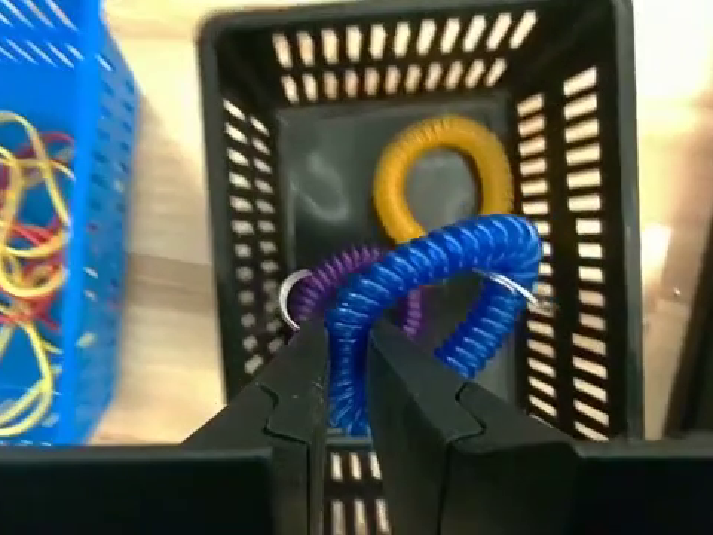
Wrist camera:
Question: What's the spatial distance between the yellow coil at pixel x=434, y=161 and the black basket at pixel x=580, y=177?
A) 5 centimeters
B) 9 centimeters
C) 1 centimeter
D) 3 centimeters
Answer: A

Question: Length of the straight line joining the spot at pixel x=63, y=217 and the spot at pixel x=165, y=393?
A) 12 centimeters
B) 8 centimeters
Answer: B

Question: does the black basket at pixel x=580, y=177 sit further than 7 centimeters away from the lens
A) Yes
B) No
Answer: A

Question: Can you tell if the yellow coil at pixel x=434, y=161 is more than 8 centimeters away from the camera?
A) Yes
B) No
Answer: A

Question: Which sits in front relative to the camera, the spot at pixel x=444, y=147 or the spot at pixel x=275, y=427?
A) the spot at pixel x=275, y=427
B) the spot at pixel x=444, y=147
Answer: A

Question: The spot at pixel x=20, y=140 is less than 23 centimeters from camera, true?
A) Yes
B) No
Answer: A

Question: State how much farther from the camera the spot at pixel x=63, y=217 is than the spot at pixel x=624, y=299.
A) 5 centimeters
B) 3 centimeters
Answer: B

